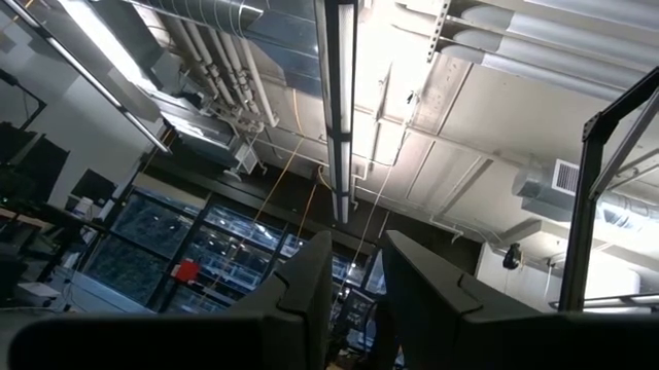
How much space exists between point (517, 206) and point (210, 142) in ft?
10.879

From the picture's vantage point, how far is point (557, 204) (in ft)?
6.836

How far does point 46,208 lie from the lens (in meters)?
3.097

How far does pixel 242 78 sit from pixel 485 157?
224.0cm

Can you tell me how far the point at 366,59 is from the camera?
89.40 inches

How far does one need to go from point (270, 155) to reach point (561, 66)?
11.044 ft

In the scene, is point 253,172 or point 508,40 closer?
point 508,40

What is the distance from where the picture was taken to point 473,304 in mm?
60

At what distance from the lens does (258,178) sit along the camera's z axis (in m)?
4.401

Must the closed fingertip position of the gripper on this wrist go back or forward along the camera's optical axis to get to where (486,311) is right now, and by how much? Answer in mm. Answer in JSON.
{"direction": "back", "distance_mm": 52}

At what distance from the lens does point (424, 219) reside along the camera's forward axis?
12.707ft

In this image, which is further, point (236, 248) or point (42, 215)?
point (236, 248)

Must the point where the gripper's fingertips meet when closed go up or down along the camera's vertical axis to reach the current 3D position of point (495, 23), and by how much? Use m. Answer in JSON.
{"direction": "up", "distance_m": 0.753}

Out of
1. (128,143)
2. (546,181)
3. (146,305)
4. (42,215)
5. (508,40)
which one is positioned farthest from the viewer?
(128,143)

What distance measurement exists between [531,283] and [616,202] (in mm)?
1533

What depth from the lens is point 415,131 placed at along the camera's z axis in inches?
106.93

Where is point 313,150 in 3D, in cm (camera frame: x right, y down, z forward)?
(-20.5, -42.3, 376.5)

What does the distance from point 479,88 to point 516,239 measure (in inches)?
69.94

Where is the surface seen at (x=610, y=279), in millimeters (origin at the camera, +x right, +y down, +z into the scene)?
(2299, 753, 2723)

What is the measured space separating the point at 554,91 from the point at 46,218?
423.4cm

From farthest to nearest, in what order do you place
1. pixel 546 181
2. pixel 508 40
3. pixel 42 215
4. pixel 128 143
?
pixel 128 143, pixel 42 215, pixel 546 181, pixel 508 40

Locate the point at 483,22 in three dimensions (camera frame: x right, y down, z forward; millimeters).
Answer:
(680, -746, 1483)

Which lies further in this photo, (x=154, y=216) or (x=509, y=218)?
(x=154, y=216)

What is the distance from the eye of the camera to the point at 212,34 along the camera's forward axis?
273.0 cm

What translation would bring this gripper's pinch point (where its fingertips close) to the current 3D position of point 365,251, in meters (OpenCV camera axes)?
(0.374, 0.711, 3.746)

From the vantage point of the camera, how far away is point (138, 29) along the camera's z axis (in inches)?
102.87

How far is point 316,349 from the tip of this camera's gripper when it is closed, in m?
0.045
